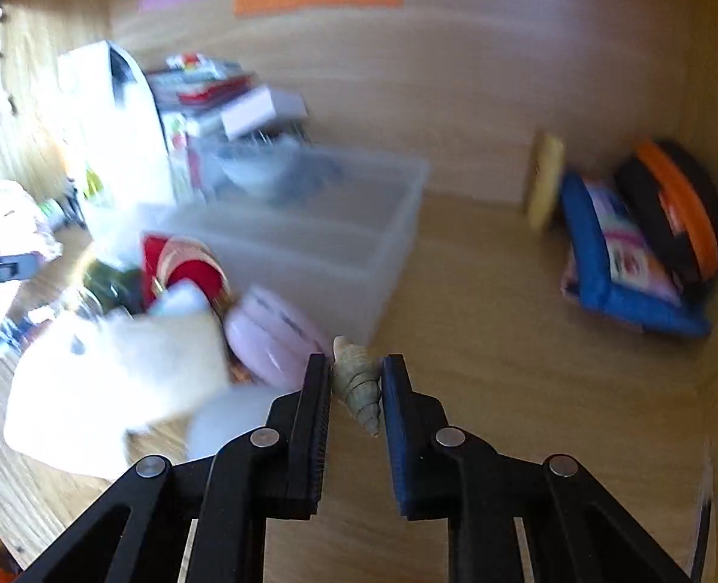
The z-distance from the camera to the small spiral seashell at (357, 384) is 11.4 cm.
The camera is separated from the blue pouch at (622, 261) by 21.4 cm.
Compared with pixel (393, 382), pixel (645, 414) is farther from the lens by 8.4 cm.
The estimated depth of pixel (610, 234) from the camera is 23.2 cm.
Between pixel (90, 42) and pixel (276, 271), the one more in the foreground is pixel (276, 271).
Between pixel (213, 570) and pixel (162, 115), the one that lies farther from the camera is pixel (162, 115).
